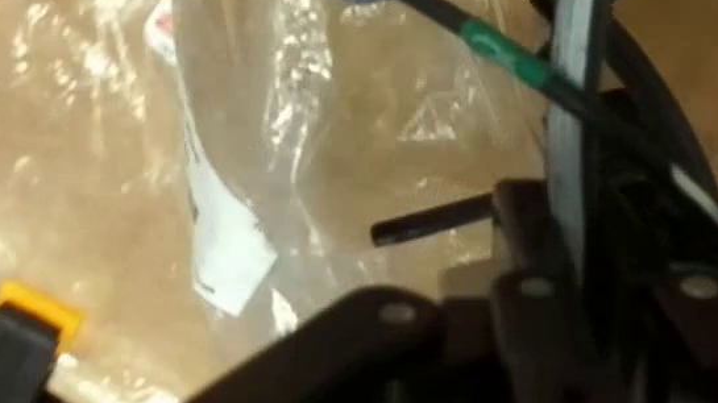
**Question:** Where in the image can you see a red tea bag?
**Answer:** I can't spot any red tea bag.

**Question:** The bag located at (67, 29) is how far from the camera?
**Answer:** That's 309 millimeters.

